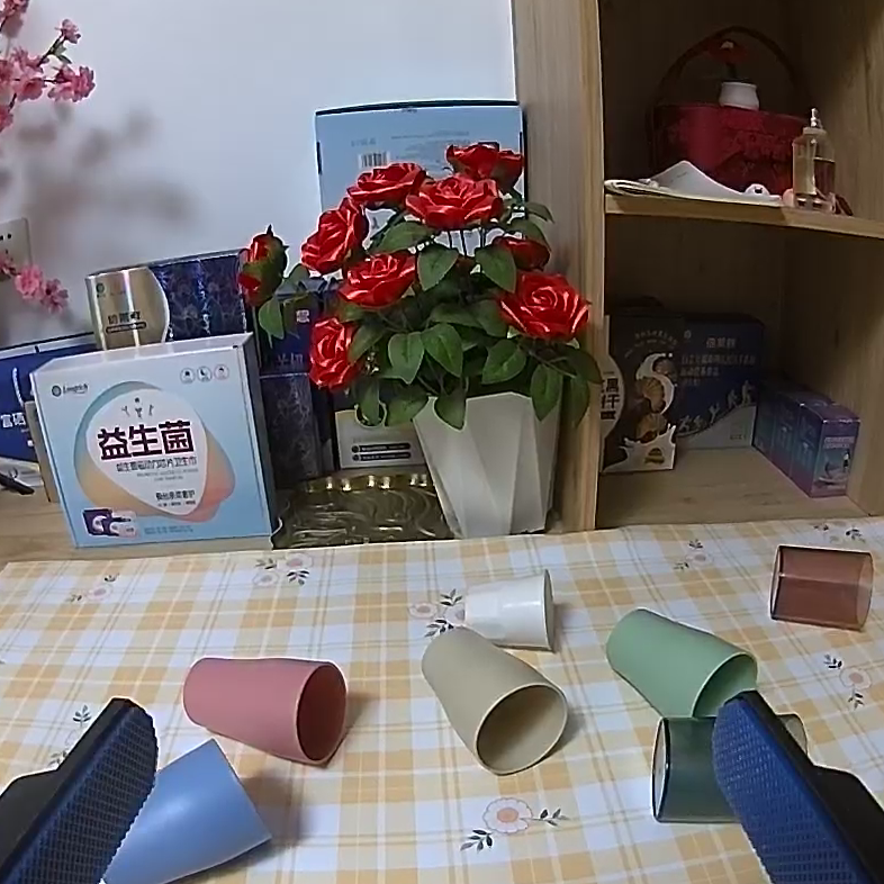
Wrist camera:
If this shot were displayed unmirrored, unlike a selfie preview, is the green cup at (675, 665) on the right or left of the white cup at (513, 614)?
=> right
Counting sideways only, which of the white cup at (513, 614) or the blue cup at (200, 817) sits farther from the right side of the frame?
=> the blue cup
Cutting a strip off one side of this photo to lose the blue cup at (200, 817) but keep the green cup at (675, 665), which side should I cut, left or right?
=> left
